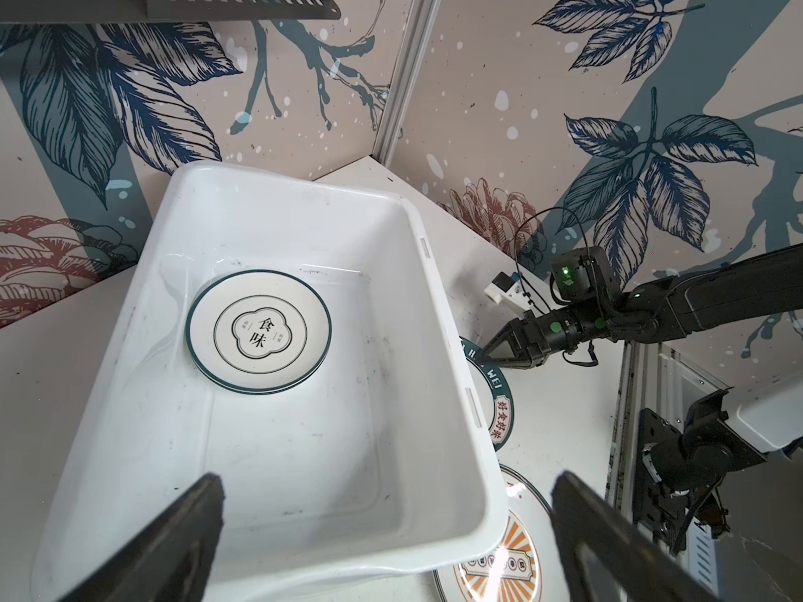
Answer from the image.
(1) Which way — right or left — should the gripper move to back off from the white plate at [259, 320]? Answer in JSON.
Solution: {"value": "right"}
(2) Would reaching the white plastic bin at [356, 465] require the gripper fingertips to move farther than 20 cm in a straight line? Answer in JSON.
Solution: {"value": true}
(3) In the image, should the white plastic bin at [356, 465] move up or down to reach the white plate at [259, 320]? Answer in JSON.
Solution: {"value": "up"}
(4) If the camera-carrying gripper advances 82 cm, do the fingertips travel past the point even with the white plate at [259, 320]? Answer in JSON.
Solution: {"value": true}
